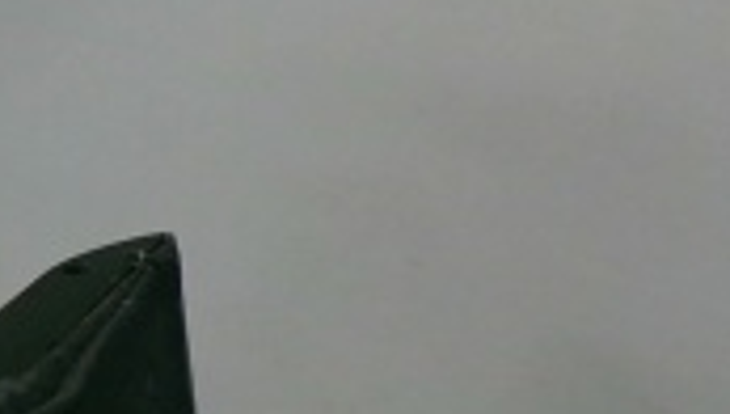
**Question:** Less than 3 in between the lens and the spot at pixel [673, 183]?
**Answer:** nope

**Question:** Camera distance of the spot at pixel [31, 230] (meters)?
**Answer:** 0.190 m

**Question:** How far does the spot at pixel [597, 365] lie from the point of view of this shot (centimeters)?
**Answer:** 15.5 cm

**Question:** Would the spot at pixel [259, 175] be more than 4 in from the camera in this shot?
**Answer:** yep

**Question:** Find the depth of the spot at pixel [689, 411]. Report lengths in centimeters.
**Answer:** 14.7 cm

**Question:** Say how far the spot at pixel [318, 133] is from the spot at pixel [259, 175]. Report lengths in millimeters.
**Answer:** 15 mm

